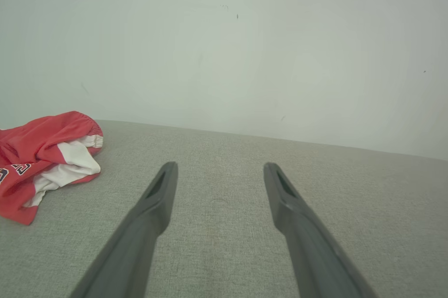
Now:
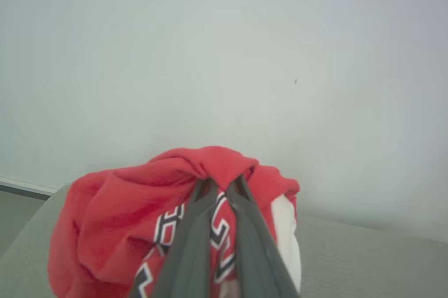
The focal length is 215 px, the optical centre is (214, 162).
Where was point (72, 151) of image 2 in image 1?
[81, 103]
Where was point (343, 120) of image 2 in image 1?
[305, 34]
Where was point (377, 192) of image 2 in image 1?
[363, 110]
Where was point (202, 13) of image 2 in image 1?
out of view
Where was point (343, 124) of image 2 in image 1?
[306, 37]
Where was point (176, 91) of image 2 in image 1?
[156, 29]
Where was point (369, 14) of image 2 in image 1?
out of view
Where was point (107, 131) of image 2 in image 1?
[106, 77]
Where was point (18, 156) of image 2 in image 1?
[39, 115]
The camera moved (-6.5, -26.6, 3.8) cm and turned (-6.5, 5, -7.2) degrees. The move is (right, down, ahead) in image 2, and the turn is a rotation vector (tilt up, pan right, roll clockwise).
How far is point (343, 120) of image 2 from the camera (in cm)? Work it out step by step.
Match in image 1: (305, 34)
Lens distortion: small
Without the rotation = (305, 34) rotated by (6.5, -5, 7.2) degrees = (307, 16)
Parallax in y = 16 - 120 = -104 px
Pixels from centre = 16 - 162 = -146 px
Depth = (focal length × move down - pixels from centre × move ahead) / parallax = (215 × (-26.6) - (-146) × 3.8) / (-104) = (-5719 - (-554.8)) / (-104) = -5164.2 / (-104) = 49.7 cm
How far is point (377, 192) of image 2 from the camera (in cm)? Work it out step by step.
Match in image 1: (363, 110)
Lens distortion: small
Without the rotation = (363, 110) rotated by (6.5, -5, 7.2) degrees = (347, 105)
Parallax in y = 105 - 192 = -87 px
Pixels from centre = 105 - 162 = -57 px
Depth = (focal length × move down - pixels from centre × move ahead) / parallax = (215 × (-26.6) - (-57) × 3.8) / (-87) = (-5719 - (-216.6)) / (-87) = -5502.4 / (-87) = 63.2 cm
